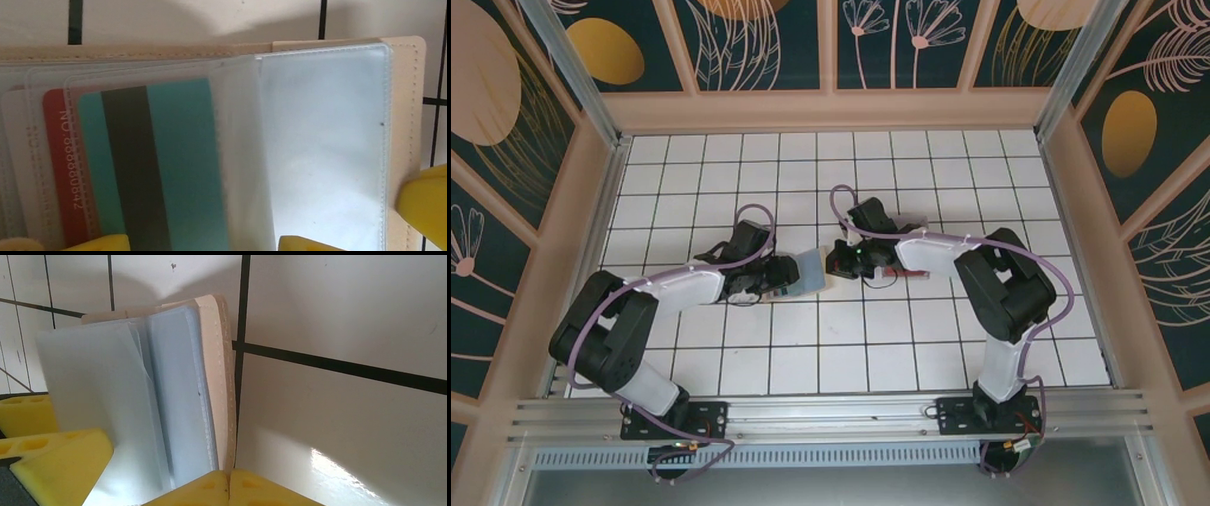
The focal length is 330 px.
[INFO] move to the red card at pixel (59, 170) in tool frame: 3.8 centimetres to the left; 2.5 centimetres up; 0.3 centimetres forward
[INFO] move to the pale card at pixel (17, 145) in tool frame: 4.7 centimetres to the left; 3.2 centimetres up; 0.3 centimetres forward
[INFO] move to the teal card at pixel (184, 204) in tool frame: 0.6 centimetres to the left; 1.3 centimetres up; 0.4 centimetres forward
